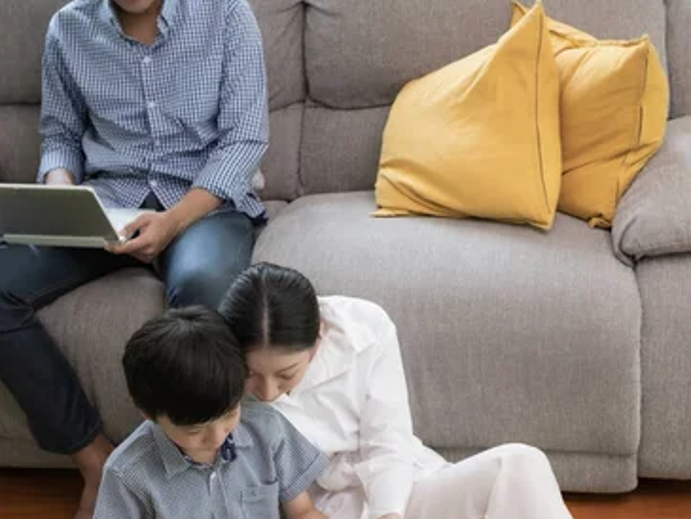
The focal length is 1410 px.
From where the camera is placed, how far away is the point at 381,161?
2.84 meters

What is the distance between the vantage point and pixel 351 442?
86.5 inches

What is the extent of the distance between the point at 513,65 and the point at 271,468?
3.35 feet

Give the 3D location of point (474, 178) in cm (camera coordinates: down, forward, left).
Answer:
(-15, 266, -24)

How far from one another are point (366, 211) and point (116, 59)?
0.56m

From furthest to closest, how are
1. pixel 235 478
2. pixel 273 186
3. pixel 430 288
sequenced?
pixel 273 186, pixel 430 288, pixel 235 478

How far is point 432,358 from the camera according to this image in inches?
97.3

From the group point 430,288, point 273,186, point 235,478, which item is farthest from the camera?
point 273,186

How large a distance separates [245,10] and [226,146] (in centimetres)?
27

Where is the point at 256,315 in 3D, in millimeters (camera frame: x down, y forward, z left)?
(78, 1960, 123)

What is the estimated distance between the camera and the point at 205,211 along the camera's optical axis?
8.70 ft

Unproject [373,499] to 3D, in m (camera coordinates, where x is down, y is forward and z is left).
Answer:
(0.36, 2.11, -0.04)

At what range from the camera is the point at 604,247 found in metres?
2.57

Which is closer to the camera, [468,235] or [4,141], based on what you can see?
[468,235]

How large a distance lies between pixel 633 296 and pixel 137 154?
100 centimetres

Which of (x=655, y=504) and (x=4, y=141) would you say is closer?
(x=655, y=504)

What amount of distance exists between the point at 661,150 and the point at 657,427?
0.55m

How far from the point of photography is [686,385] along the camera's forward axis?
245 centimetres

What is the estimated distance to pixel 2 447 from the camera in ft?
8.94

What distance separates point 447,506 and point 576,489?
0.52 meters

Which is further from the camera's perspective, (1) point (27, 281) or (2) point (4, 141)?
(2) point (4, 141)

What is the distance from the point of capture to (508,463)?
209cm

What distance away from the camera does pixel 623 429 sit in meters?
2.47
